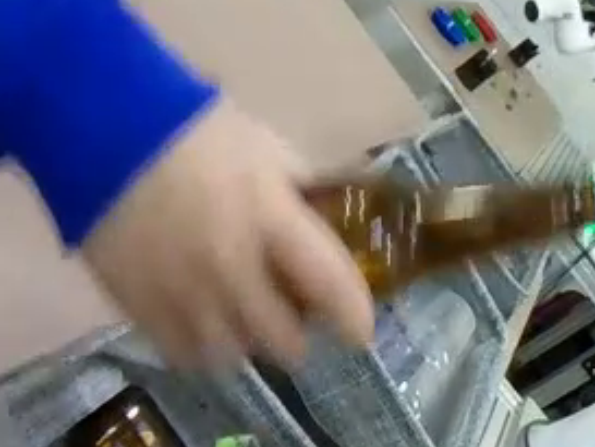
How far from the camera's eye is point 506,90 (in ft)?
7.85

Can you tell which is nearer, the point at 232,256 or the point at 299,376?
the point at 232,256

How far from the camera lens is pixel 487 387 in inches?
26.52

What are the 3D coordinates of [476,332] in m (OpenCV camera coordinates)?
(0.178, 0.110, 0.775)

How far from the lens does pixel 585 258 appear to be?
6.545ft

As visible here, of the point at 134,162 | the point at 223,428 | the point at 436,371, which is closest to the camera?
the point at 134,162

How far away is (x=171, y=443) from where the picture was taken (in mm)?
416

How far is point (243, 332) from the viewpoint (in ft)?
0.97

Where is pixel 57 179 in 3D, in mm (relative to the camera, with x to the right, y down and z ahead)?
(-88, -16, 279)

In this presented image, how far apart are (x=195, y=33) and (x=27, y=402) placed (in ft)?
1.62

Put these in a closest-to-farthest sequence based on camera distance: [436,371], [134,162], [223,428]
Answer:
[134,162] < [223,428] < [436,371]

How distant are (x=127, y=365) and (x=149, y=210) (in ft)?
0.72

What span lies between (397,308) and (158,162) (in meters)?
0.52

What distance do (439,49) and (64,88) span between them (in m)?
1.94

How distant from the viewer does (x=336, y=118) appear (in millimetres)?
951

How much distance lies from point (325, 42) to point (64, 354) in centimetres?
77.9

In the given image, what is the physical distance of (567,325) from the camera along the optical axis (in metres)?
2.21

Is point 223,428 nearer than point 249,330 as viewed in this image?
No

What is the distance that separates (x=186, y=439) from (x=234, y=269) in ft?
0.78

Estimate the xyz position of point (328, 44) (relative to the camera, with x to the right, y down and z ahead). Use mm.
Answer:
(38, -245, 1068)

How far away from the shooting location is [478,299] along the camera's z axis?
30.29 inches

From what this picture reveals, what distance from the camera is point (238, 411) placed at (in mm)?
472
